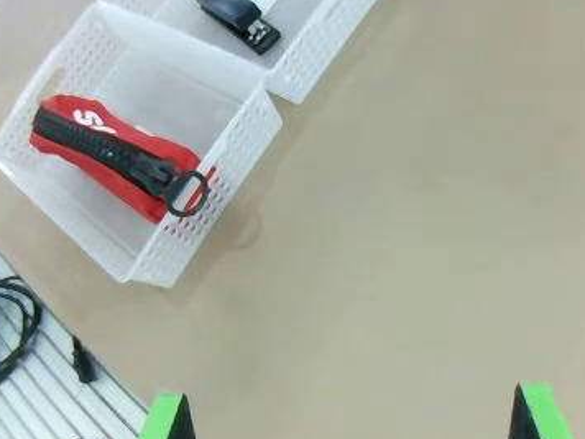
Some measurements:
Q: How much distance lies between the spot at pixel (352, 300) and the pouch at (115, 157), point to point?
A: 9.2 in
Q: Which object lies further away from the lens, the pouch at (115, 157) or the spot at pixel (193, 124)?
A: the spot at pixel (193, 124)
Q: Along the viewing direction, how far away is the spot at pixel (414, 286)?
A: 18.4 in
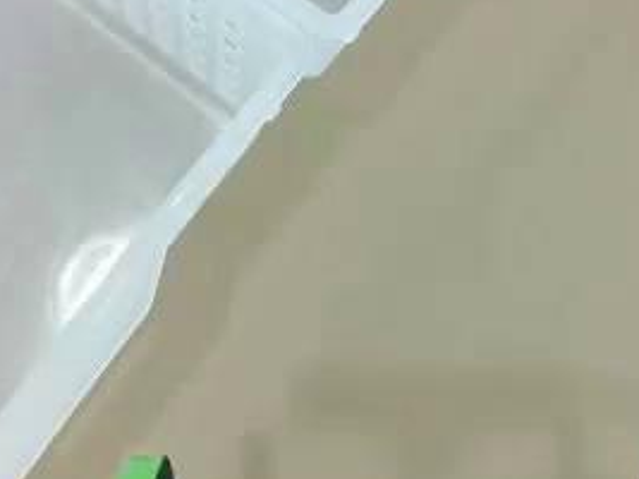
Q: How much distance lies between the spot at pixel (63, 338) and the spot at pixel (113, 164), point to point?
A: 3.5 in
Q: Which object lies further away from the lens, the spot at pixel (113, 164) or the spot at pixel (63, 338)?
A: the spot at pixel (113, 164)
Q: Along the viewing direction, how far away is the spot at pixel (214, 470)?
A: 10.0 in
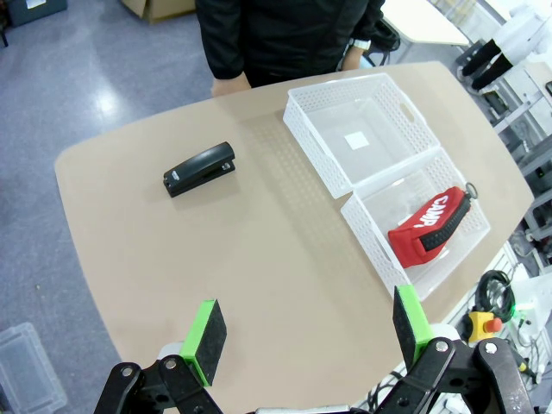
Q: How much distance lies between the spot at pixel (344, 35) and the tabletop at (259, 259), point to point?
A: 22.7 in
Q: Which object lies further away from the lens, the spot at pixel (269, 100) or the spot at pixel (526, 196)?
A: the spot at pixel (526, 196)
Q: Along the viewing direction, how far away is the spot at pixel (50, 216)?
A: 47.1 in
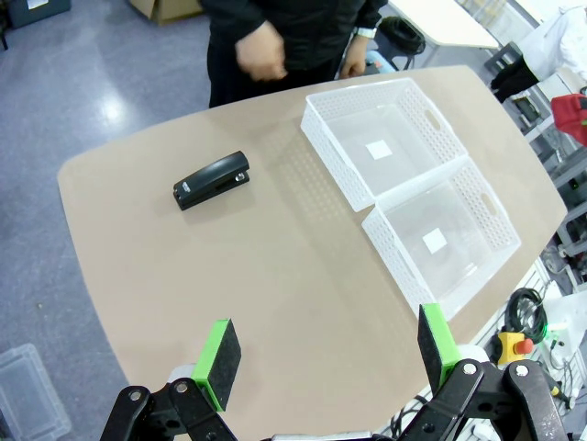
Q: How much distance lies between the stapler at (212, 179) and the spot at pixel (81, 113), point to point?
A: 59.5 in
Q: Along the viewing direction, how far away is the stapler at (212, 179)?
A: 18.1 in
